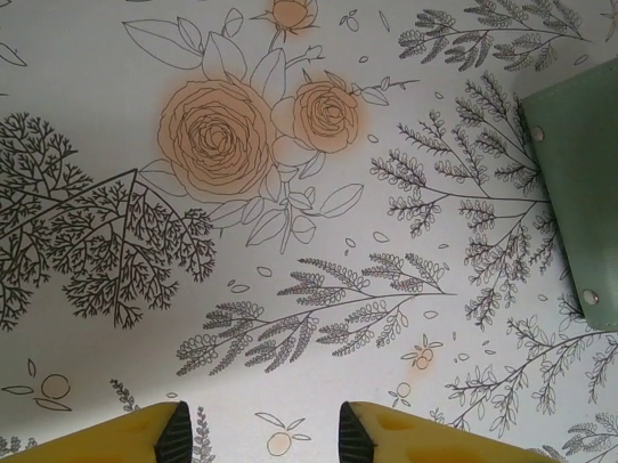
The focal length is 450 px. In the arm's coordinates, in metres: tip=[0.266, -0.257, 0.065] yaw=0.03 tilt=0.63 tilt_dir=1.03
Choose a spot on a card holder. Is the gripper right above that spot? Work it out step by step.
Card holder: at (574, 115)
Going straight down, the gripper lands at: (206, 378)
Error right in the picture ~ 0.139 m
Error up in the picture ~ 0.092 m
Picture right, in the arm's axes = (cos(yaw), sin(yaw)) = (cos(0.03), sin(0.03)) = (1.000, 0.030)
Picture up, in the arm's axes = (-sin(yaw), cos(yaw)) = (-0.030, 1.000)
Move = error right * picture right + error up * picture up = 0.139 * (1.000, 0.030) + 0.092 * (-0.030, 1.000) = (0.136, 0.096) m
Goal = tip + move = (0.266, -0.257) + (0.136, 0.096) = (0.402, -0.161) m
Distance to move = sqrt(0.136**2 + 0.096**2) = 0.166 m
Lined up (within 0.02 m)? 0.166 >= 0.02, so no
